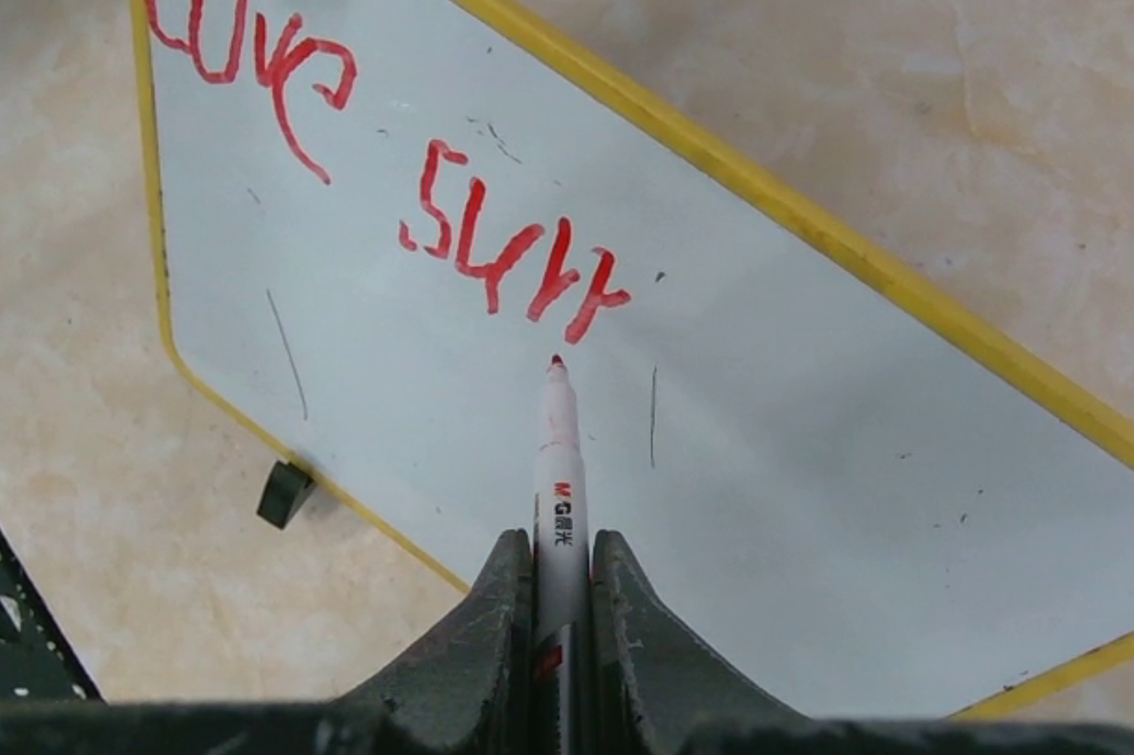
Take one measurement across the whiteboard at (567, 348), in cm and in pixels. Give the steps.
Physical size: about 30.1 cm
Endpoints: (142, 62), (1066, 684)
Size in the image = sqrt((1066 - 142)^2 + (684 - 62)^2) = 1114 px
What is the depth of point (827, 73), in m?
0.341
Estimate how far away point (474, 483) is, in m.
0.272
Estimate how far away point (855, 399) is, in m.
0.182
